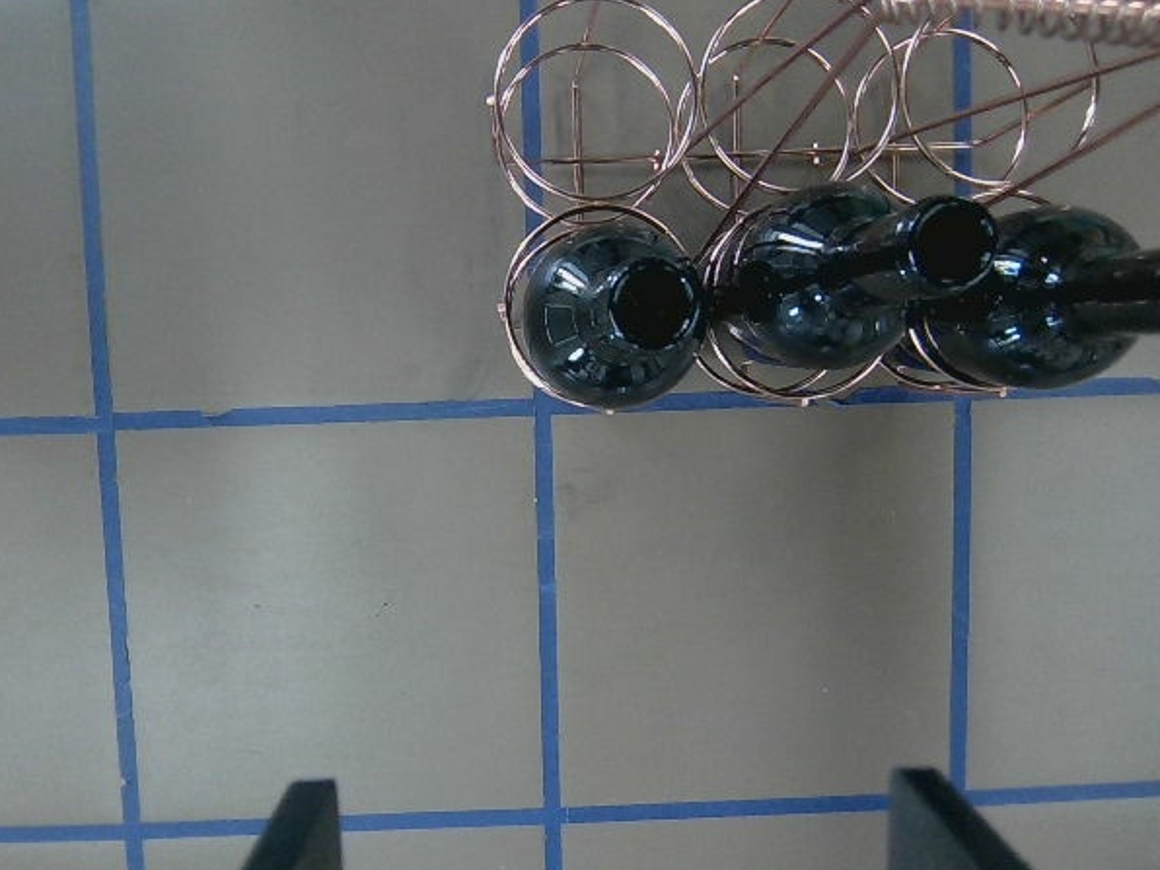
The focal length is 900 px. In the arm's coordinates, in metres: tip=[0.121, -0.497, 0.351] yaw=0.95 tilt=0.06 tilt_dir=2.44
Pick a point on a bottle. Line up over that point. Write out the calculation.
Bottle: pixel (816, 281)
Going straight down, the gripper lands at: (562, 542)
Gap right in the picture: about 0.087 m
Gap up in the picture: about 0.116 m
Picture right, in the arm's axes = (cos(yaw), sin(yaw)) = (cos(0.95), sin(0.95)) = (0.582, 0.813)
Picture up, in the arm's axes = (-sin(yaw), cos(yaw)) = (-0.813, 0.582)
Move = gap right * picture right + gap up * picture up = 0.087 * (0.582, 0.813) + 0.116 * (-0.813, 0.582) = (-0.044, 0.138) m
New position = tip + move = (0.121, -0.497) + (-0.044, 0.138) = (0.077, -0.359) m
Distance to move = sqrt((-0.044)^2 + 0.138^2) = 0.145 m
Already lined up (within 0.02 m)? 0.145 >= 0.02, so no
